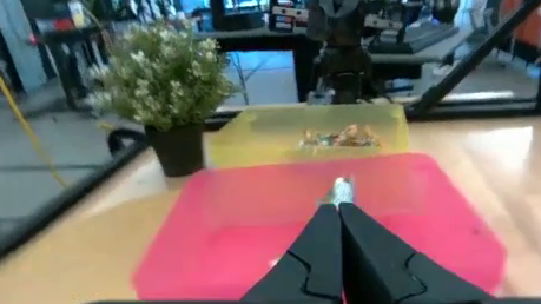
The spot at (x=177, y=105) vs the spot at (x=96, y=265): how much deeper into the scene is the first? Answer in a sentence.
The spot at (x=177, y=105) is farther by 106mm.
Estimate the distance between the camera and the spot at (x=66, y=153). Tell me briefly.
Depth: 3435mm.
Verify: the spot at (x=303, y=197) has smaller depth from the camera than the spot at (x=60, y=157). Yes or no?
Yes.
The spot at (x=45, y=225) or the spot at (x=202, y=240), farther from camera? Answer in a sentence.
My answer is the spot at (x=45, y=225).
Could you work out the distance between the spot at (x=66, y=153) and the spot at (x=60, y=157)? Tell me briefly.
Roughly 79mm.
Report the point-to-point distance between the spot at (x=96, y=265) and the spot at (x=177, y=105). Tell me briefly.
roughly 218mm
